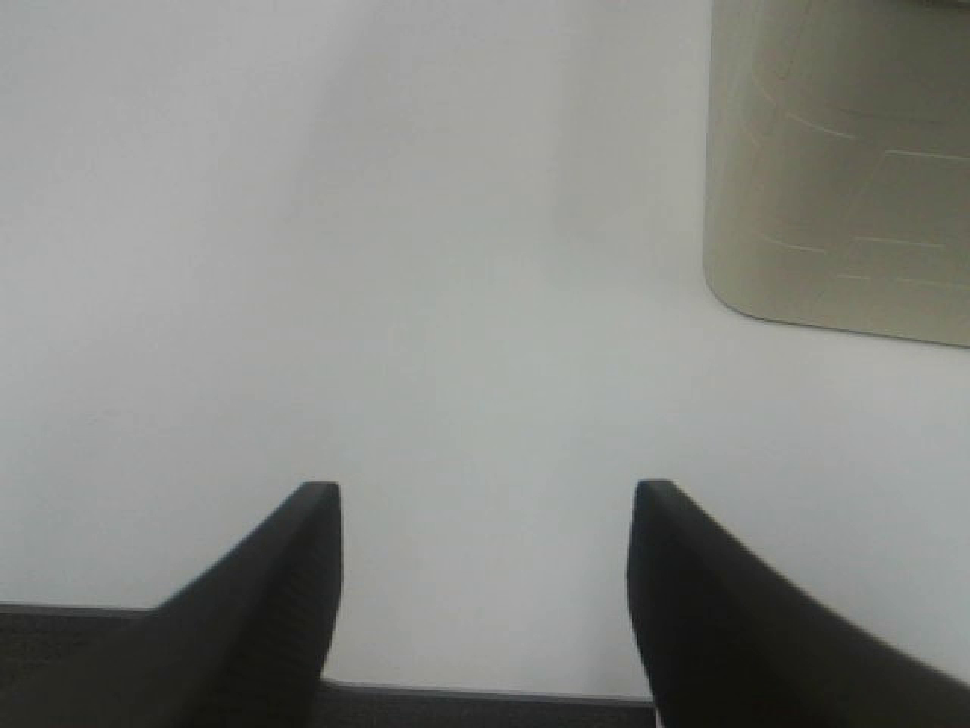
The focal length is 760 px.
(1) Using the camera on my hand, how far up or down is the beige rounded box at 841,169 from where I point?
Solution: up 30 millimetres
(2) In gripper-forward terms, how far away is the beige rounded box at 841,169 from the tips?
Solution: roughly 178 millimetres
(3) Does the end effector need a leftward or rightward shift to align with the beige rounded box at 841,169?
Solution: right
